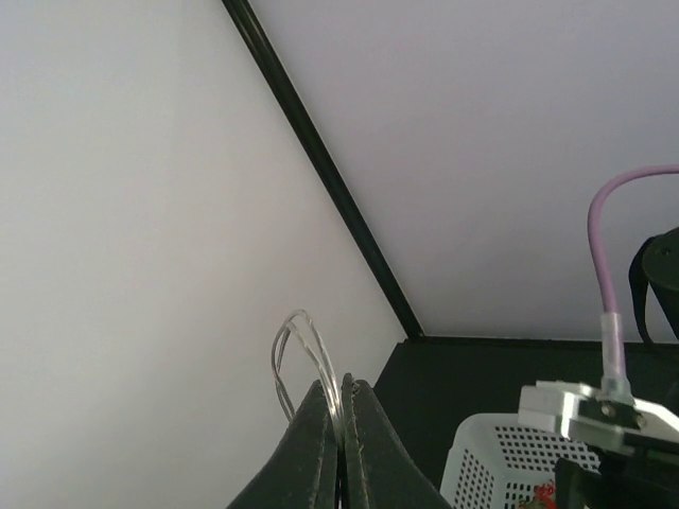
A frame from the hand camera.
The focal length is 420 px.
(1) What distance separates the point at (x=585, y=273) from the camera? Roughly is fine.
Solution: 73 centimetres
(2) Say the depth of the point at (x=332, y=442). Roughly is fine.
Solution: 7 centimetres
(3) By what amount is the point at (x=197, y=191) deeper than the point at (x=355, y=421)? Roughly is fine.
Solution: 58 centimetres
(4) How far does the camera sit from the point at (x=193, y=101)? Roughly is fine.
Solution: 66 centimetres
(5) How much distance separates the camera from the point at (x=21, y=368)? Roughly is fine.
Solution: 46 centimetres
(6) Say whether the point at (x=209, y=346) is located less than 32 centimetres from the camera that shot this.
Solution: No
(7) Q: distance between the point at (x=21, y=368) and the point at (x=209, y=346)? Roughly is fine.
Solution: 24 centimetres
